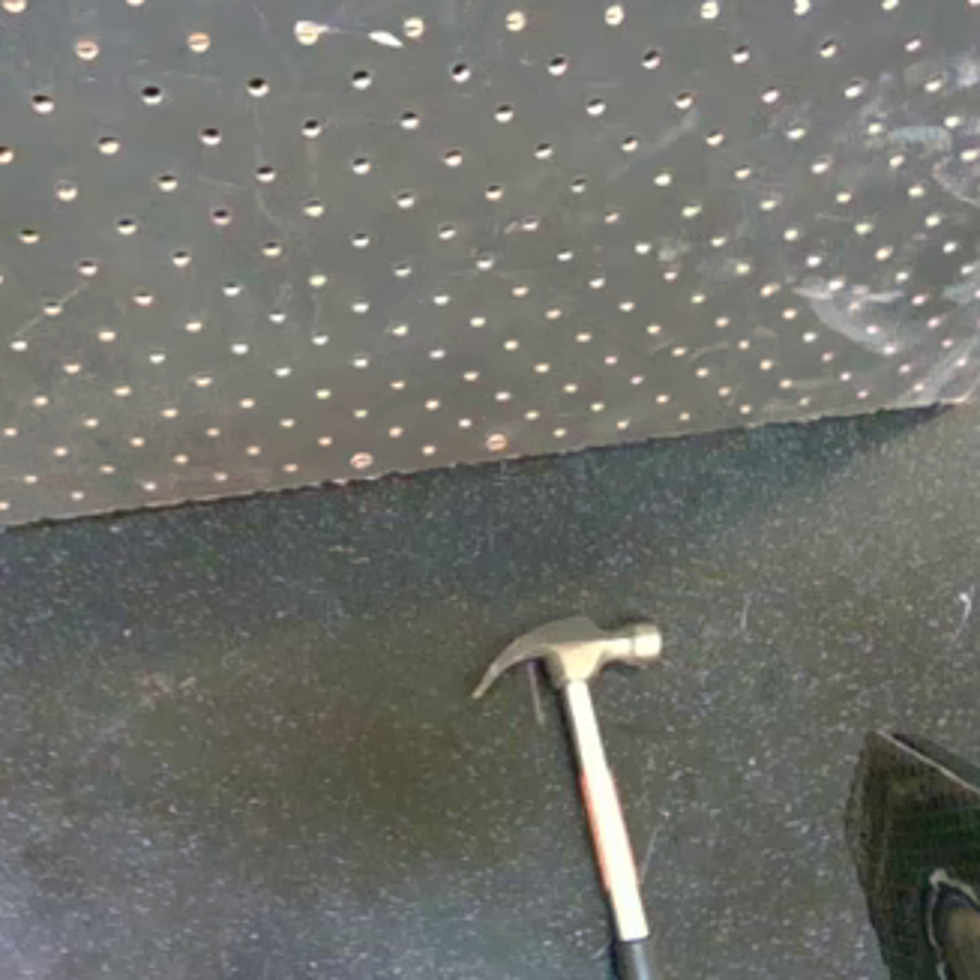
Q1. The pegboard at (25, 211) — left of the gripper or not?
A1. Yes.

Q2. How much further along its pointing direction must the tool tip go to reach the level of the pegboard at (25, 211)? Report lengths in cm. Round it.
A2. 18 cm.

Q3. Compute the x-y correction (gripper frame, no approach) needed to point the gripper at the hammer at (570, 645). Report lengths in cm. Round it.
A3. Right 5 cm, down 15 cm.

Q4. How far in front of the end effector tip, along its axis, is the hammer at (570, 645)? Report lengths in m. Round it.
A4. 0.19 m.

